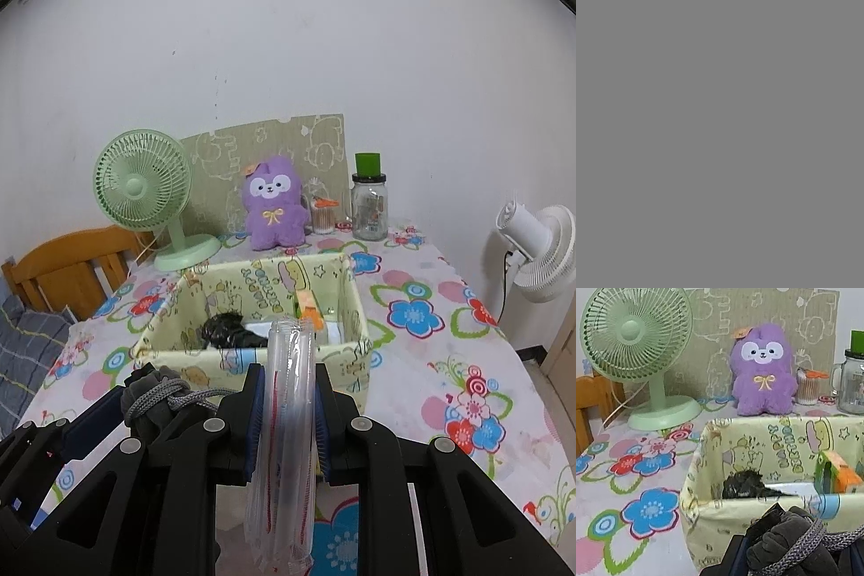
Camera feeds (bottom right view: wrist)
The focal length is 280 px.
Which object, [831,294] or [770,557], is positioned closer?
[770,557]

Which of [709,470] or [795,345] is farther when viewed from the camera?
[795,345]

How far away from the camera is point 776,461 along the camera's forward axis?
0.327 m

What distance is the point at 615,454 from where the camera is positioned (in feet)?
1.636

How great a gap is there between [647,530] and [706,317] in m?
0.523

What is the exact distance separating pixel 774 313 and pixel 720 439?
44.3 cm

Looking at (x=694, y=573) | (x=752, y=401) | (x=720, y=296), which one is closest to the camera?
(x=694, y=573)

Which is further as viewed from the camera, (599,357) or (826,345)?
(826,345)

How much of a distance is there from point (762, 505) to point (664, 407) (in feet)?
1.599

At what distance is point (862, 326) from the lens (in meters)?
0.611

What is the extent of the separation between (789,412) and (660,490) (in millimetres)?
337

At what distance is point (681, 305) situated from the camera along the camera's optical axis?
18.23 inches

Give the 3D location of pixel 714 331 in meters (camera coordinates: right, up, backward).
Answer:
(-0.024, 0.248, -0.664)

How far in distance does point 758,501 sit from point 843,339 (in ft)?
1.974

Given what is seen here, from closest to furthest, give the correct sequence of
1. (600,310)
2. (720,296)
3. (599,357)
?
(600,310)
(599,357)
(720,296)

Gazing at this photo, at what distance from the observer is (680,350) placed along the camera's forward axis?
0.510 m

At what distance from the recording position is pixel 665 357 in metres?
0.504

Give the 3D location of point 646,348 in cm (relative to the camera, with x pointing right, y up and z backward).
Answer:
(-13.6, 14.9, -47.4)

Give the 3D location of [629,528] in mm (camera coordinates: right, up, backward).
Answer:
(-116, -110, -316)

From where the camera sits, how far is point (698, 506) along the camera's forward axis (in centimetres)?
18.6

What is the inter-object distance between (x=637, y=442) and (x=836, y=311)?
1.787 ft

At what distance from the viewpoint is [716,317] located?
650 millimetres

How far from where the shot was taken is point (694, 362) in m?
0.701
